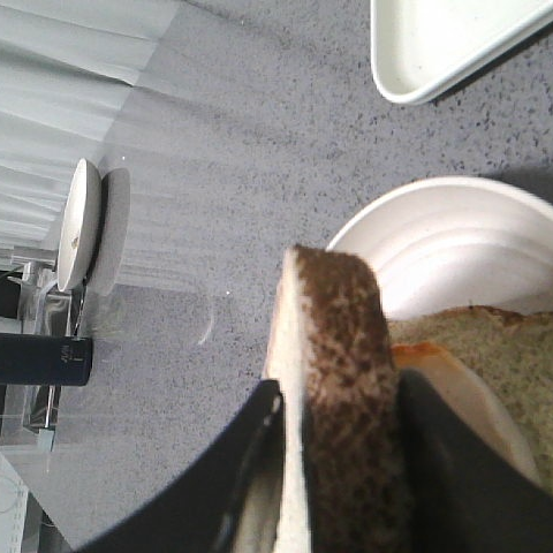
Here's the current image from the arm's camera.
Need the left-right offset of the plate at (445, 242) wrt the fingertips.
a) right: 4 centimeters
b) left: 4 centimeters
a
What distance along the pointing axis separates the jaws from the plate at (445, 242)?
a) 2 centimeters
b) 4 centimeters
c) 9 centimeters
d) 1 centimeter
c
